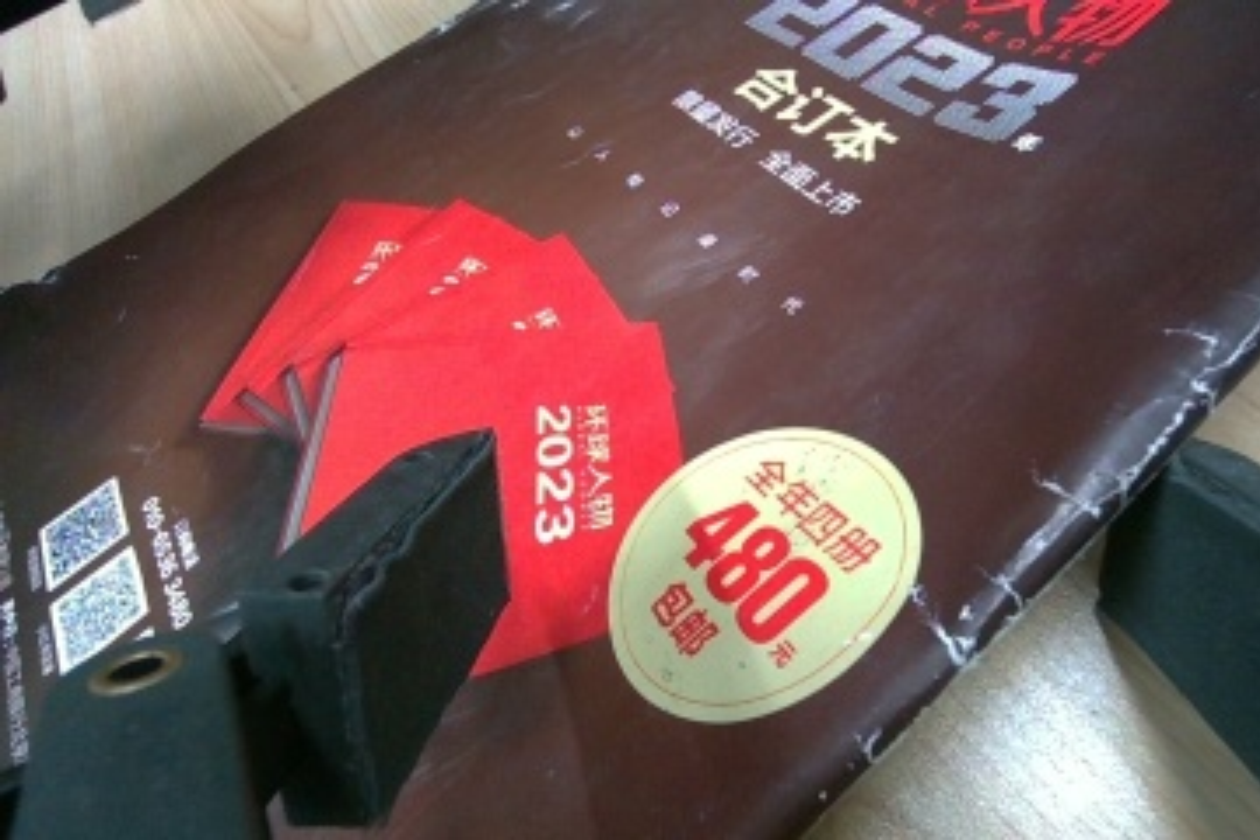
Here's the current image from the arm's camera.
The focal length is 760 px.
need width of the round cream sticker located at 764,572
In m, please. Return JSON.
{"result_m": 0.046}
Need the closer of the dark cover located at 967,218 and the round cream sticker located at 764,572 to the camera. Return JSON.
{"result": "round cream sticker"}
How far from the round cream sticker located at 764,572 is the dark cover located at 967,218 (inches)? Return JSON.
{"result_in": 2.8}
